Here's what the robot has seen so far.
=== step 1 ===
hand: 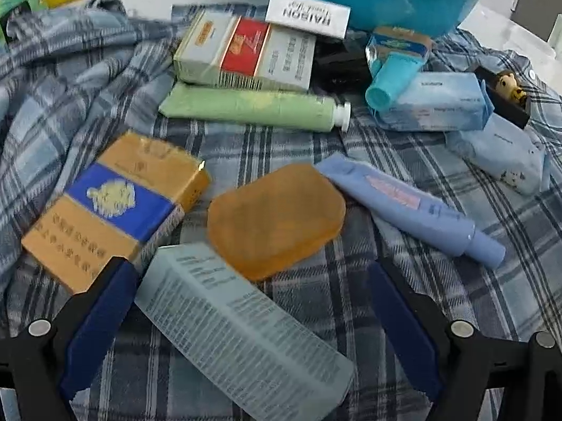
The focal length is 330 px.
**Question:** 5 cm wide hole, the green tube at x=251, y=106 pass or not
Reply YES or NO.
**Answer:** YES

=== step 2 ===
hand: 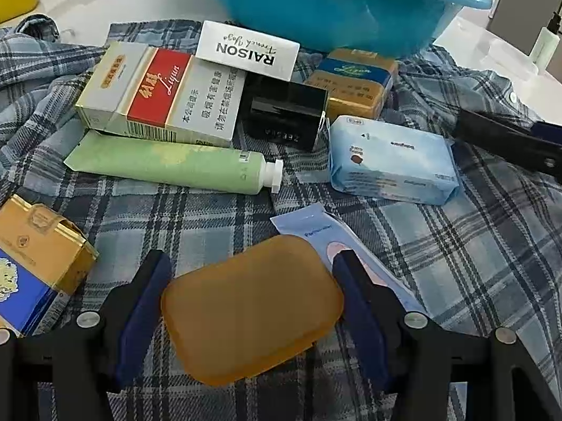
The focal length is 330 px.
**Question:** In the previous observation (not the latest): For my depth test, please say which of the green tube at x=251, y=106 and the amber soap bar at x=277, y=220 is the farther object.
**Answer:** For the green tube at x=251, y=106 versus the amber soap bar at x=277, y=220, the deeper object is the green tube.

